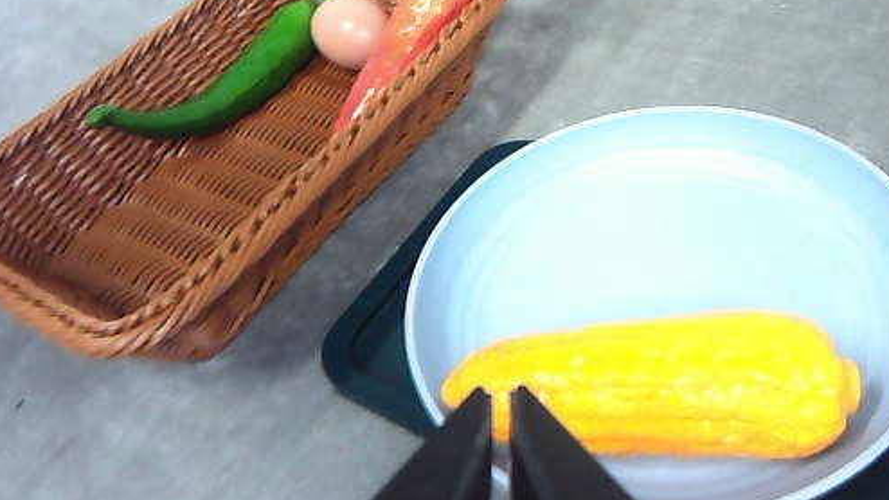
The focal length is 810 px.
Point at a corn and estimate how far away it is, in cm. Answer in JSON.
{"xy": [744, 383], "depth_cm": 25.1}
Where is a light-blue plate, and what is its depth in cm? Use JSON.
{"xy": [664, 209], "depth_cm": 36.1}
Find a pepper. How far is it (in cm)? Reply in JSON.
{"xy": [279, 51], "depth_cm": 47.9}
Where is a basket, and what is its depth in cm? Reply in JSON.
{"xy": [125, 243], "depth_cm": 42.7}
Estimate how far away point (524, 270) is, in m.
0.35
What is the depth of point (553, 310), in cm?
33.9
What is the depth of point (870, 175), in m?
0.32
